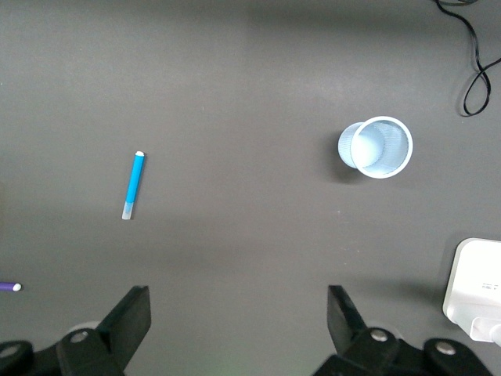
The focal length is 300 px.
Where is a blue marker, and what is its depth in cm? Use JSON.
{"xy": [133, 185], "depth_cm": 56.8}
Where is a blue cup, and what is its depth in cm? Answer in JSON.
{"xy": [377, 146], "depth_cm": 52.6}
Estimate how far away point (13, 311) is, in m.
0.639
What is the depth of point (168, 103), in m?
0.544
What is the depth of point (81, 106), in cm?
55.3
